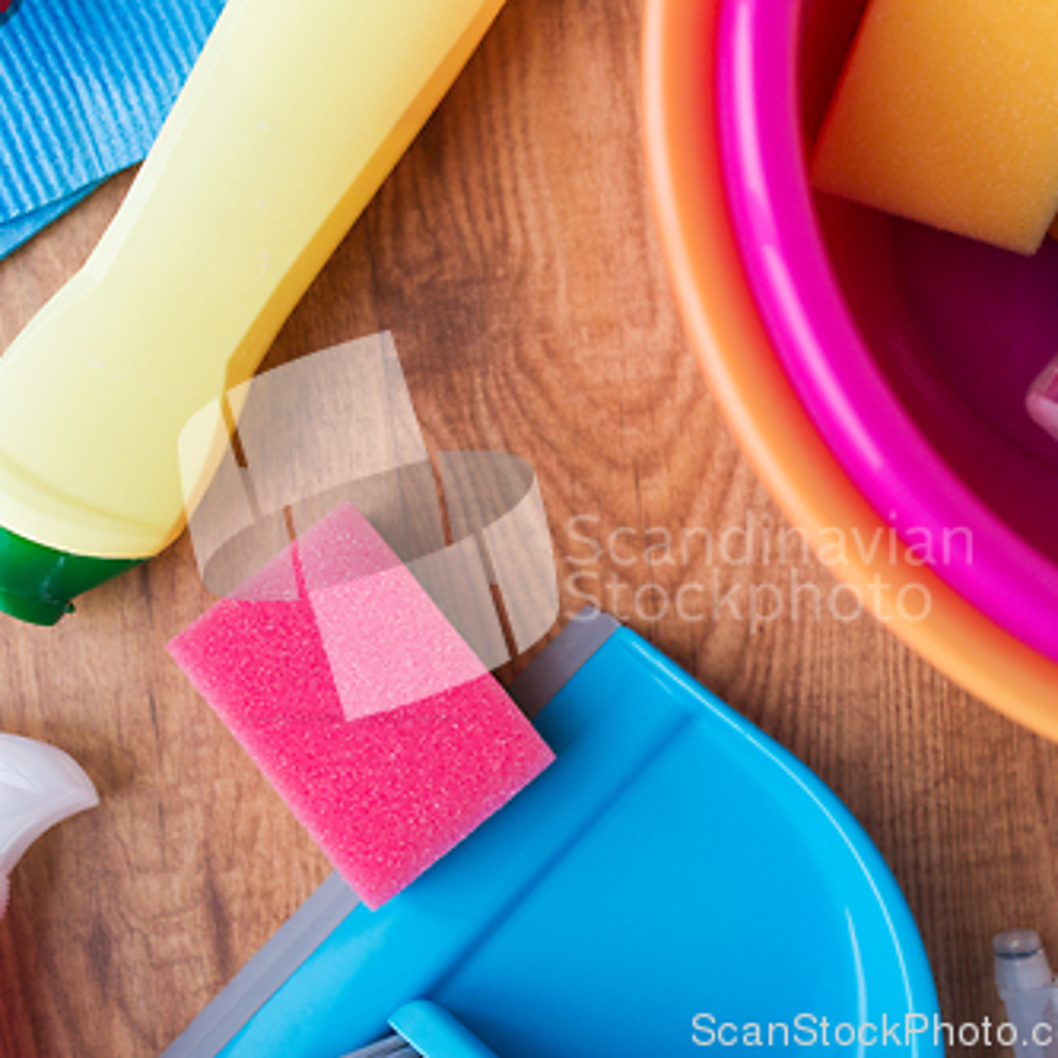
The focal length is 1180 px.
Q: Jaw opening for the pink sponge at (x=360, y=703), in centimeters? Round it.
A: ~6 centimeters
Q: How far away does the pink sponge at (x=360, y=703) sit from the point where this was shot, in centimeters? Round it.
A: ~33 centimeters
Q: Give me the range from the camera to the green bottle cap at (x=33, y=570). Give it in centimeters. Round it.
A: ~32 centimeters
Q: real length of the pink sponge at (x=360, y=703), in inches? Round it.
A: ~4 inches
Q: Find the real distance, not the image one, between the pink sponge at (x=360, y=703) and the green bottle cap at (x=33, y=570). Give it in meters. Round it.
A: ~0.09 meters
